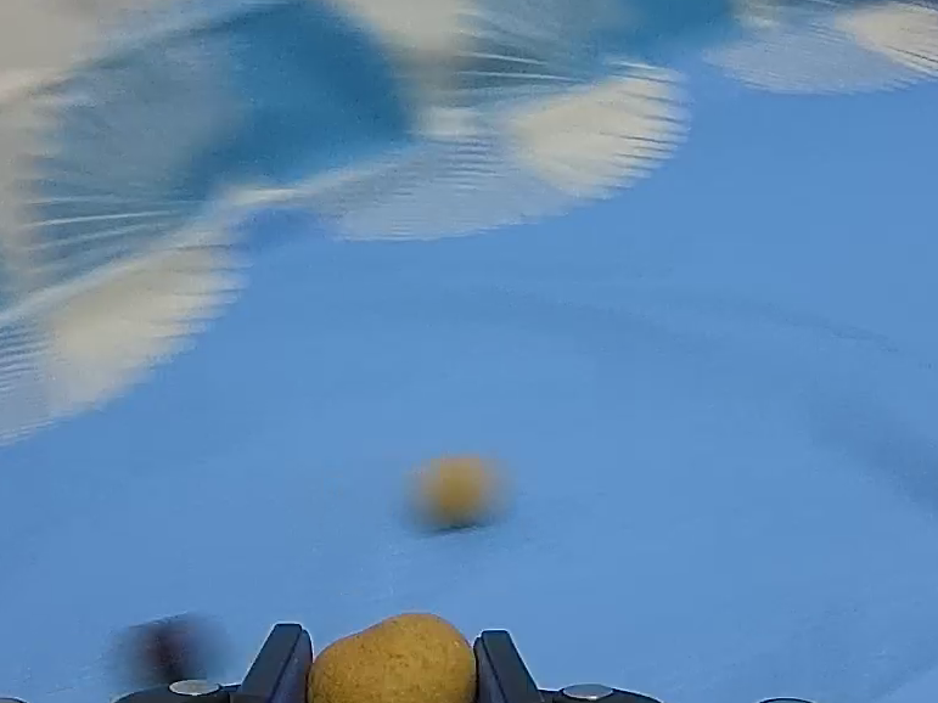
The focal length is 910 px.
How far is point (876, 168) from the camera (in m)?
0.446
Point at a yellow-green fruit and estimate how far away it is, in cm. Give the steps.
Pixel: (459, 491)
Endpoints: (416, 491), (499, 491)
Span in pixels = 499 - 416 = 83 px
Actual span ≈ 3.0 cm
Depth = focal length · actual span / span in pixels = 910 · 3.0 / 83 = 32.9 cm
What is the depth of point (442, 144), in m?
0.576
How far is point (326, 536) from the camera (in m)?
0.340
